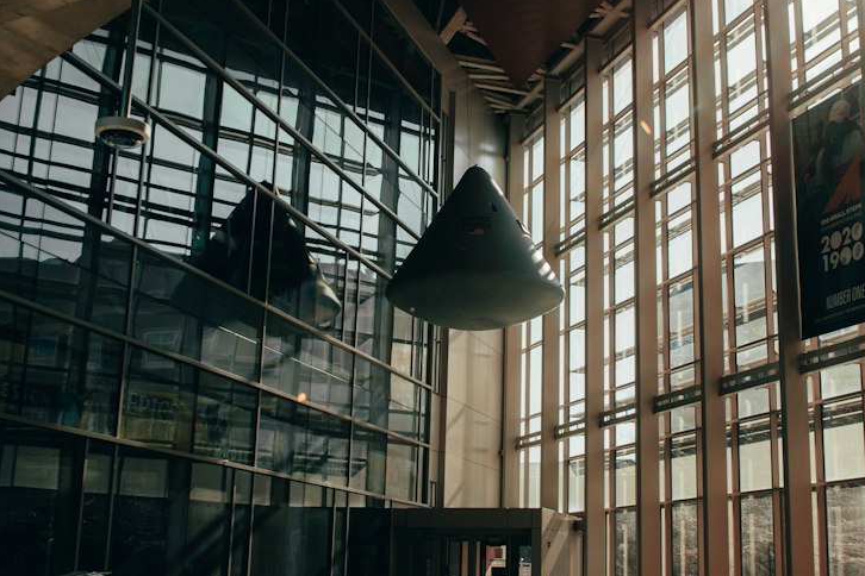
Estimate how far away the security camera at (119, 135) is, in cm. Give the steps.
Endpoints: (94, 131), (150, 131)
Actual size ≈ 34.5 cm
Apparent size = 150 − 94 = 56 px
Focal length ≈ 1120 px
Depth = focal length × actual size / apparent size = 1120 × 34.5 / 56 = 690.0 cm
